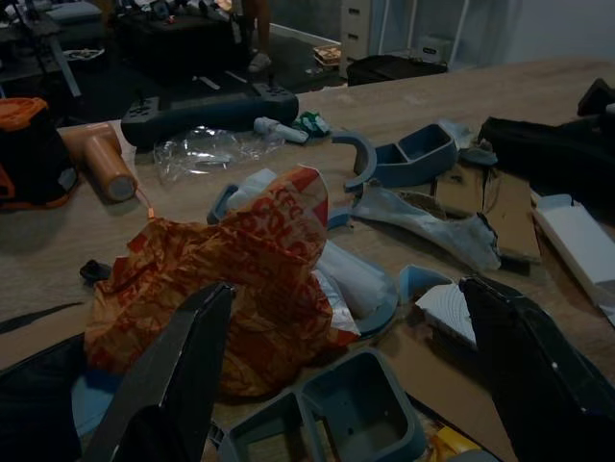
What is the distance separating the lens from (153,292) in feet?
0.702

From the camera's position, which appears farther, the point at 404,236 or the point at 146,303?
the point at 404,236

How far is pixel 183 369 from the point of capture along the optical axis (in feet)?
0.238

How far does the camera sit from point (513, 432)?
0.083m

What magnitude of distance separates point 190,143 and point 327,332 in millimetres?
319

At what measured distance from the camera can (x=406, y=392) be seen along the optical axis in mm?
217

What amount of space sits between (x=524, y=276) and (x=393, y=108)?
0.320 m

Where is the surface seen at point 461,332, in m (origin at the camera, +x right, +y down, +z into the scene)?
(0.082, 0.056, 0.219)

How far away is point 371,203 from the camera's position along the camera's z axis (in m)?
0.332

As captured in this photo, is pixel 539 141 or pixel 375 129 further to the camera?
pixel 375 129

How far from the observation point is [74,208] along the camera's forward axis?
372mm

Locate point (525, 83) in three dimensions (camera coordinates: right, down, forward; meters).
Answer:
(0.326, -0.227, 0.606)

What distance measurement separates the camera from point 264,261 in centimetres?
20.7

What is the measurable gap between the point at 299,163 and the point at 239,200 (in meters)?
0.146

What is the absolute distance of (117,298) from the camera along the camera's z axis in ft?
0.794

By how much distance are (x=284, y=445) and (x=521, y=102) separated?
541 mm

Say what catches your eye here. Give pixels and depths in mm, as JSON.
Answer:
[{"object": "orange crumpled snack wrapper", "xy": [240, 280], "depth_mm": 212}]
